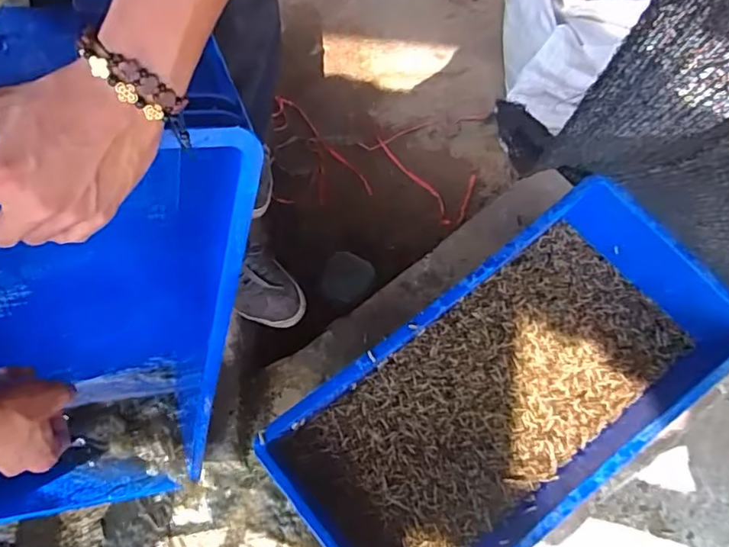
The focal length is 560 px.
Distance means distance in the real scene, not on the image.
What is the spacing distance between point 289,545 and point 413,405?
1.269 feet

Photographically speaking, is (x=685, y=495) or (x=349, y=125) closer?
(x=685, y=495)

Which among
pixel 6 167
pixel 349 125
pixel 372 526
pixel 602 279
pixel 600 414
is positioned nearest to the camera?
pixel 6 167

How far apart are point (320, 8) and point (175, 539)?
129.3 centimetres

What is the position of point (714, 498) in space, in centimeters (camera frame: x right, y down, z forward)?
(66.1, 43.3, 112.5)

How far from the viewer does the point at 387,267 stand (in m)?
1.176

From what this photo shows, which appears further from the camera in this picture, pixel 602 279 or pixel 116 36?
pixel 602 279

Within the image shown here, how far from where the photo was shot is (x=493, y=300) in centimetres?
97.4

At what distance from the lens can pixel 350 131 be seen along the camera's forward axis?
4.483 ft

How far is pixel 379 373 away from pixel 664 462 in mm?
623

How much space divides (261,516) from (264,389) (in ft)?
0.889

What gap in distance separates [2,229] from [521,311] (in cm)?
81.4

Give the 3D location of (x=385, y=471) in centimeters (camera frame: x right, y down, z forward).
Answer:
(2.9, 30.5, 85.1)

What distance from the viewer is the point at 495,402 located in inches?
35.76

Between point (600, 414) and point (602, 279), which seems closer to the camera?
point (600, 414)

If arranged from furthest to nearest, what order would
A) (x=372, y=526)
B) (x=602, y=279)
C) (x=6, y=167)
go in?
(x=602, y=279), (x=372, y=526), (x=6, y=167)

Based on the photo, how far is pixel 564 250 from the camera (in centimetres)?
101.5

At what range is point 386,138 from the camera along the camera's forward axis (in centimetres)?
137.0

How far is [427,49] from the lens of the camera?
1438mm

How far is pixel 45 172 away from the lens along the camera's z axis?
290 mm

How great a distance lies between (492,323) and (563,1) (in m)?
0.695

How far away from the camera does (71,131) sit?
0.956 feet

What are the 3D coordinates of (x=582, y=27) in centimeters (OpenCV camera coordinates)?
(40.2, -46.0, 111.2)
